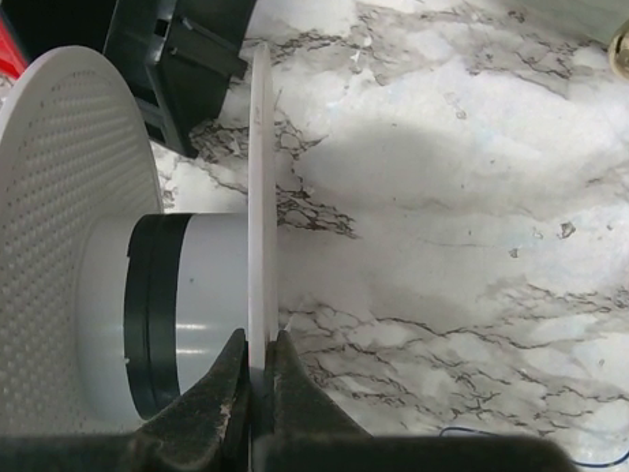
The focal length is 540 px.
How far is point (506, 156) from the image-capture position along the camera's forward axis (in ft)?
0.88

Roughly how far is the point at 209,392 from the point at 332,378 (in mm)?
215

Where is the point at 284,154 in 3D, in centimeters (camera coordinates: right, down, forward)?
(-1.7, -4.6, 31.1)

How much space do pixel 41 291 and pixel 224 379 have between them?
0.07 m

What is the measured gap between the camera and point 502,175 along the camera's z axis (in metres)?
0.27

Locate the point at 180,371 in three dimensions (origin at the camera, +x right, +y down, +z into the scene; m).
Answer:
(-0.042, 0.043, 0.165)

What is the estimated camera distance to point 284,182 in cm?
31.1

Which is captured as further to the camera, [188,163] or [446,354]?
[188,163]

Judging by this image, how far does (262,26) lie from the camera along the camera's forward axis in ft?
1.03

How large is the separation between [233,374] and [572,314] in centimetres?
20.5

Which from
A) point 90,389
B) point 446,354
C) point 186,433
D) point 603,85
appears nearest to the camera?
point 186,433

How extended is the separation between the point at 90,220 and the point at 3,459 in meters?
0.15

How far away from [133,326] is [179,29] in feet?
0.50

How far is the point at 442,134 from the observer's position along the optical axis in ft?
0.91

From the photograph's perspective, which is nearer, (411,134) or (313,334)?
(411,134)

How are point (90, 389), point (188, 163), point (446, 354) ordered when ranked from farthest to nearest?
1. point (188, 163)
2. point (446, 354)
3. point (90, 389)

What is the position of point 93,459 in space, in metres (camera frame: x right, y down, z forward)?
(-0.014, 0.014, 0.032)

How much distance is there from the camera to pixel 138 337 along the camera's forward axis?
0.538 ft

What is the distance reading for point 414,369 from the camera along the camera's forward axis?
11.22 inches

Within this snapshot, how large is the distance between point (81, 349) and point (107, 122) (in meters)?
0.08

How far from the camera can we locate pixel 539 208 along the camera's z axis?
262 millimetres

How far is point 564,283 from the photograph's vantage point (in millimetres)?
258
